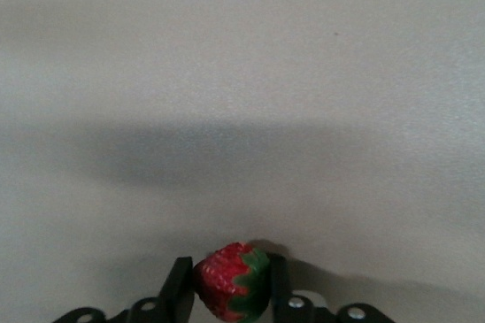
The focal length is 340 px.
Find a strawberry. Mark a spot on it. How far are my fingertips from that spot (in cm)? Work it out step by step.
Where the fingertips would meet: pixel (231, 274), depth ≈ 16.4 cm
Strawberry: pixel (230, 280), depth ≈ 13.4 cm
Ahead = object depth - fingertip depth = 13.4 - 16.4 = -3.0 cm
Right of the fingertips ≈ 0.2 cm
Down from the fingertips ≈ -0.8 cm
Total distance = sqrt(ahead^2 + right^2 + down^2) = sqrt((-3.0)^2 + 0.2^2 + (-0.8)^2) = 3.1 cm
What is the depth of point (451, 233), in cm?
13.3
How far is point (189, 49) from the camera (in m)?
0.17
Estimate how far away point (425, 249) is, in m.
0.14
